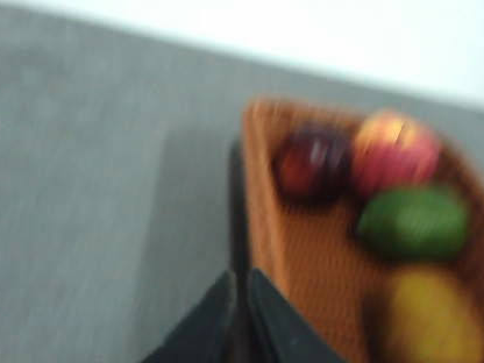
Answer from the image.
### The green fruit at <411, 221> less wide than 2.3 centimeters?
no

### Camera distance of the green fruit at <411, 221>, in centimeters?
36.2

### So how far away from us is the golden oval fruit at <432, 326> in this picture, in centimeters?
27.7

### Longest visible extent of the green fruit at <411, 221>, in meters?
0.077

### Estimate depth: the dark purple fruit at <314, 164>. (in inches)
15.5

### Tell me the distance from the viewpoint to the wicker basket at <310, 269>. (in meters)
0.363

